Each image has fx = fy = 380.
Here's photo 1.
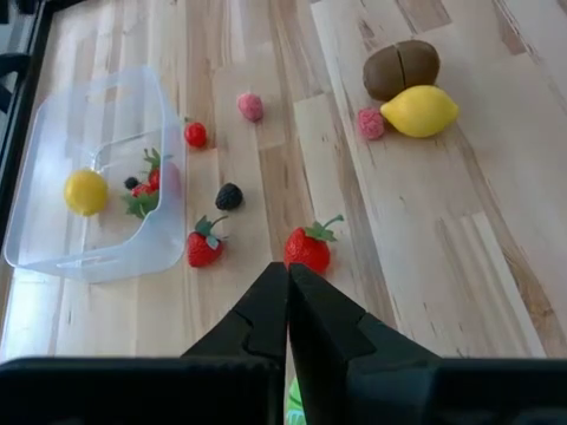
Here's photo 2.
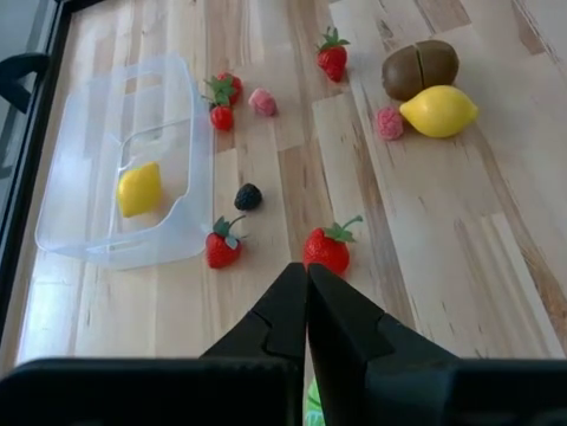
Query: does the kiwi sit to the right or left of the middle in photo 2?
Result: right
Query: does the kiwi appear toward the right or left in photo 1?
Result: right
